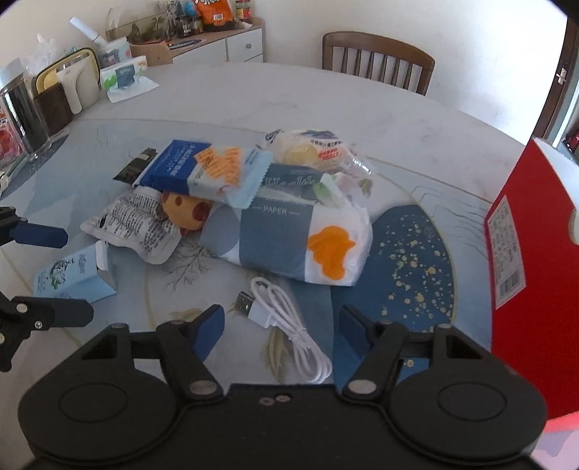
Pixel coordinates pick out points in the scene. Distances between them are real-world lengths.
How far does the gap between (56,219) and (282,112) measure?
321 mm

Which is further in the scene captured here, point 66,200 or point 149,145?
point 149,145

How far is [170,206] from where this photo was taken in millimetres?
180

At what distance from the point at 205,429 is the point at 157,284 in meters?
0.160

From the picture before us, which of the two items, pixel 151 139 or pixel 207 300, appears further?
pixel 151 139

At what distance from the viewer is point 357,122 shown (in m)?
0.324

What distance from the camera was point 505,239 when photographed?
6.70 inches

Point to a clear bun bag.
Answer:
[318,152]

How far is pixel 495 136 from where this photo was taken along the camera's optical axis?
1.150 feet

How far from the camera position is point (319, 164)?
8.18 inches

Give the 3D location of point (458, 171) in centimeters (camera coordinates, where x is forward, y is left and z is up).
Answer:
(27.1, -21.3, 9.2)

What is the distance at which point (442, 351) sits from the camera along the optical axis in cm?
6.5

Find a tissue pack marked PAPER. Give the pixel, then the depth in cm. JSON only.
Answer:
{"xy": [290, 239], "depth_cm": 16.3}

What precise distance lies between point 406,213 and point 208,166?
0.172 metres

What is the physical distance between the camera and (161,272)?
0.618 feet

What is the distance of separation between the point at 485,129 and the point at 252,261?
1.622ft

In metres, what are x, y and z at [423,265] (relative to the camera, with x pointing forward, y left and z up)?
(0.193, -0.110, -0.014)

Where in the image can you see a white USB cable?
[286, 318]

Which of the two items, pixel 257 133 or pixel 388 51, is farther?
pixel 388 51

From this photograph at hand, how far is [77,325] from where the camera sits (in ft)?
0.400
